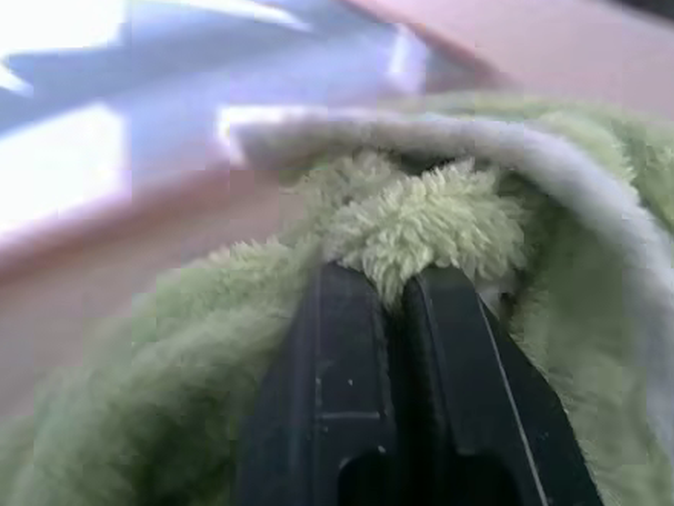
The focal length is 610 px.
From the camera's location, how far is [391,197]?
94mm

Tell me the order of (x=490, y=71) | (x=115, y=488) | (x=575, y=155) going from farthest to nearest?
1. (x=490, y=71)
2. (x=575, y=155)
3. (x=115, y=488)

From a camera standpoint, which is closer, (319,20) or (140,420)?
(140,420)

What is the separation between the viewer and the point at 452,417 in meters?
0.06

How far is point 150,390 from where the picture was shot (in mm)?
76

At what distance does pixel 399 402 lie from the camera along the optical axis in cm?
7.0

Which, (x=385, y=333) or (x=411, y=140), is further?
(x=411, y=140)

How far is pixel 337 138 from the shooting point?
4.47 inches

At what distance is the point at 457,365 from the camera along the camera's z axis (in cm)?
6.8

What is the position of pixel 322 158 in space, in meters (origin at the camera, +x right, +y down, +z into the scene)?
(-0.003, -0.018, 0.114)

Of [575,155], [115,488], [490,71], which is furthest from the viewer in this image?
[490,71]

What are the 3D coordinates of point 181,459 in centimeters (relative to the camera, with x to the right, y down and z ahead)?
(-2.0, 2.6, 7.6)

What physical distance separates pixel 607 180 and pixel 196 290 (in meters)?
0.07

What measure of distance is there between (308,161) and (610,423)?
6.8 centimetres

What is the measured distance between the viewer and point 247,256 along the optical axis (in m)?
0.10

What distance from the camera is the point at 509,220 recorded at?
3.68 inches

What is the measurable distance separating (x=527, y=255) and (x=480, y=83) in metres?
0.27

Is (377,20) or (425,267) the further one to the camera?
(377,20)

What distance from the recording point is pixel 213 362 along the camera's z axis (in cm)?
8.0

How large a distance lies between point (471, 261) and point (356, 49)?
11.45 inches

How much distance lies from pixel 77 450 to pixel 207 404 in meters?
0.02

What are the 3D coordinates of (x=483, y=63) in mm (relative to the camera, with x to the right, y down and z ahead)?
(92, -119, 376)
